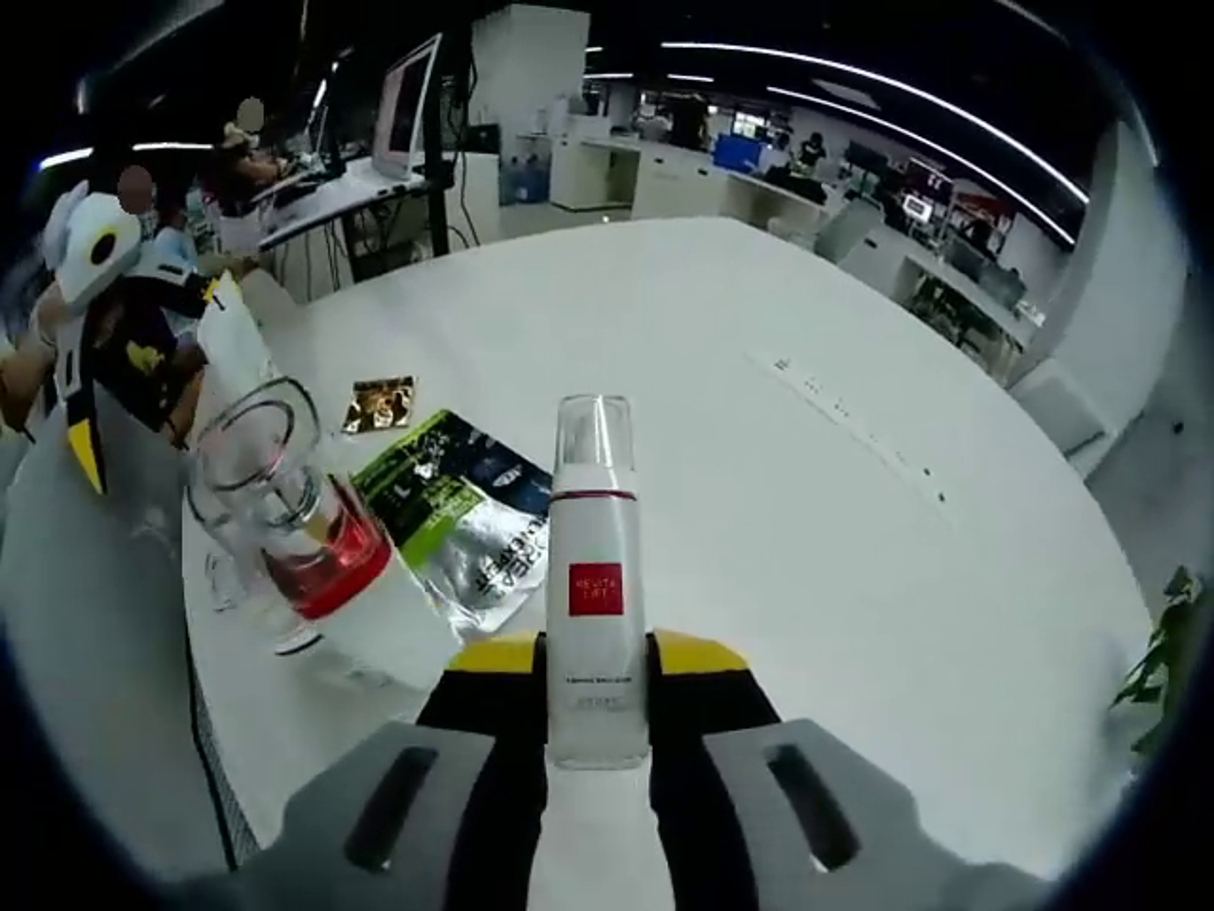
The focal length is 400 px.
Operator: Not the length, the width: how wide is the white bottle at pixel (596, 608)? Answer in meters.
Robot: 0.026 m
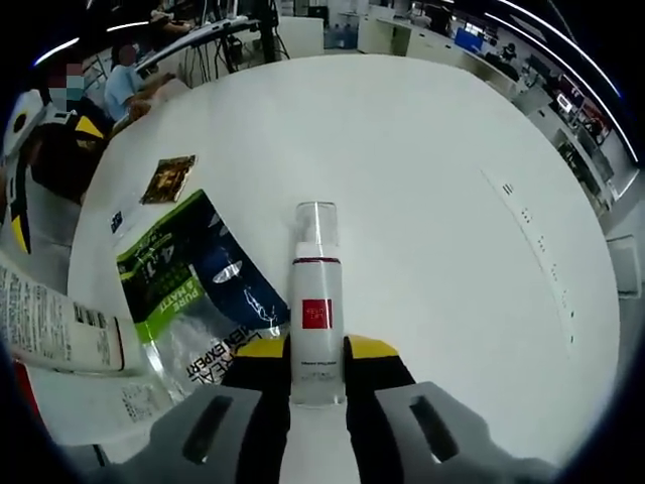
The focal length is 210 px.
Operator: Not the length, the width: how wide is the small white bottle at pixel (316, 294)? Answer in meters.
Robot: 0.027 m
